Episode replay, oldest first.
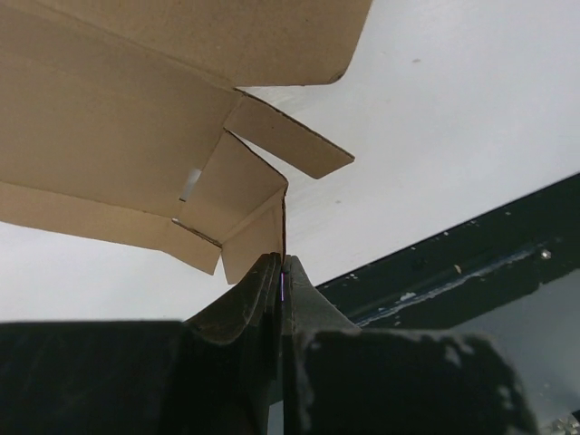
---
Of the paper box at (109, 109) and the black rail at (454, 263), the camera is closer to the paper box.
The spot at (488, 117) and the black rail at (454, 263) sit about 135 mm from each other.
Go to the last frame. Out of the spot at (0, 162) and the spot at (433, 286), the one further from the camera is the spot at (433, 286).
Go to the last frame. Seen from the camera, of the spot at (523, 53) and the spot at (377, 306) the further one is the spot at (377, 306).
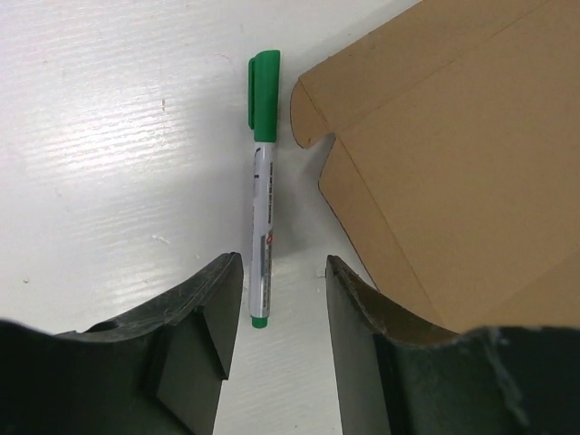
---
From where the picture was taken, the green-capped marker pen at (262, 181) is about 176 mm away.
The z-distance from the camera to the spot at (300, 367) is 216 mm.
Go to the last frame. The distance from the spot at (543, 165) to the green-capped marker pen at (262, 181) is 147 mm.
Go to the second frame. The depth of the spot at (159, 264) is 184 mm.
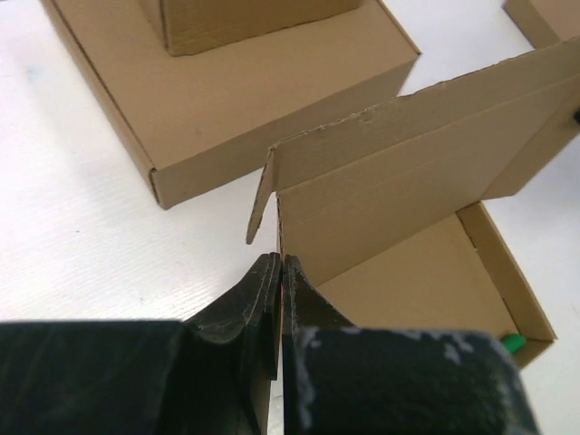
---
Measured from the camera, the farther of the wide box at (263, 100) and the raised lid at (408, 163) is the wide box.
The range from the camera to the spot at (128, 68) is 244 mm.
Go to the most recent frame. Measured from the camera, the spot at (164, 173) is 234 mm away.
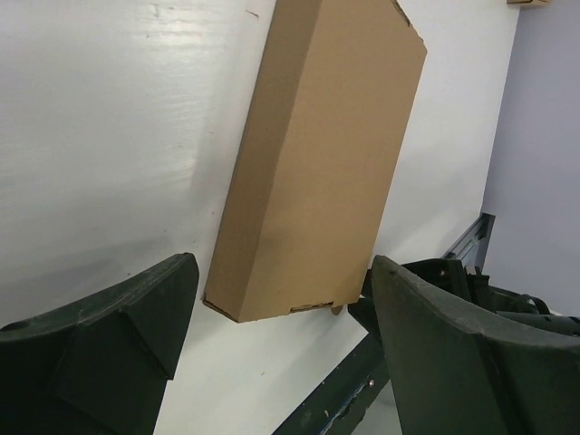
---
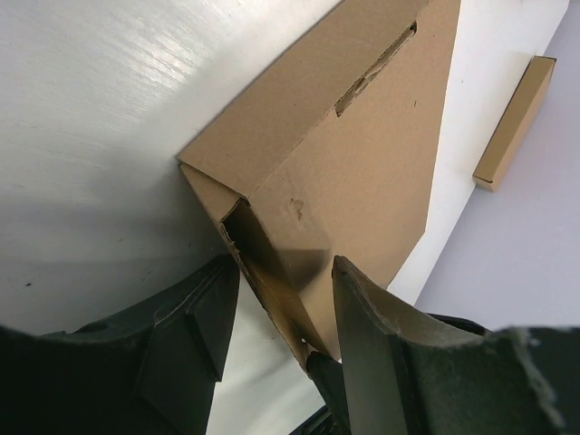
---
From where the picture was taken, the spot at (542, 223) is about 638 mm away.
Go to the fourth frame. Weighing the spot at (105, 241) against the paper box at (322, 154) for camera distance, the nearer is the spot at (105, 241).
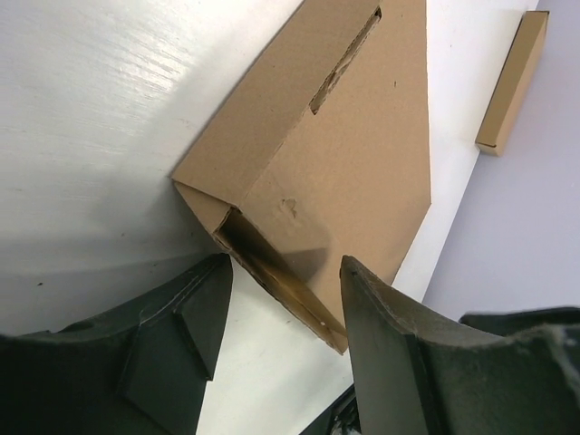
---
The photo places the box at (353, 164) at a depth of 150 mm.
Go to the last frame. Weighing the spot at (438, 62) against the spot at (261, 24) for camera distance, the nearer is the spot at (261, 24).
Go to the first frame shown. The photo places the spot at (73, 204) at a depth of 223 mm.
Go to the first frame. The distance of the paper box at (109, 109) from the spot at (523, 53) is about 253 mm.
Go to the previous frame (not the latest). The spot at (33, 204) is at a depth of 83 mm.
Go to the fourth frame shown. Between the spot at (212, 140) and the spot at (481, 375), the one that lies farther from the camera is the spot at (212, 140).
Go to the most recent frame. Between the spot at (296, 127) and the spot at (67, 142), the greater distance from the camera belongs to the spot at (296, 127).
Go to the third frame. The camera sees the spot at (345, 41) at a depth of 301 mm.
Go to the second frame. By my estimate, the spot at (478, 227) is 185 mm from the camera.
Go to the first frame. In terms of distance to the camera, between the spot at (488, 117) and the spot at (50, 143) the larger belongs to the spot at (488, 117).
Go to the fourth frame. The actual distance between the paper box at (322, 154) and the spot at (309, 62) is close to 48 mm.
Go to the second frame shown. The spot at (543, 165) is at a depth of 184 mm.
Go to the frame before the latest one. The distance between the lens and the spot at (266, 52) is 120 mm.
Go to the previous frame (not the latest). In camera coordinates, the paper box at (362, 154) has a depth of 134 mm.
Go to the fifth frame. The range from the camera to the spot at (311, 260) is 137 mm.
